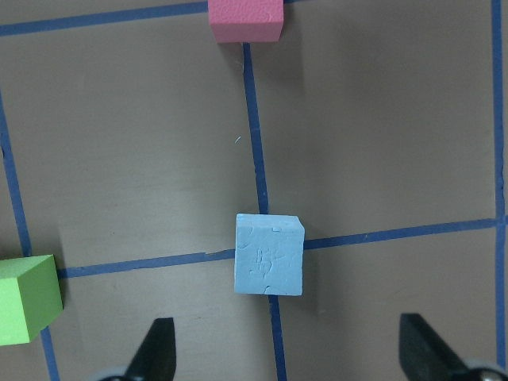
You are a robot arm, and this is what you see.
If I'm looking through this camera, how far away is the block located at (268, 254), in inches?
~12.9 inches
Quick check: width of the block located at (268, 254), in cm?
~5.9 centimetres
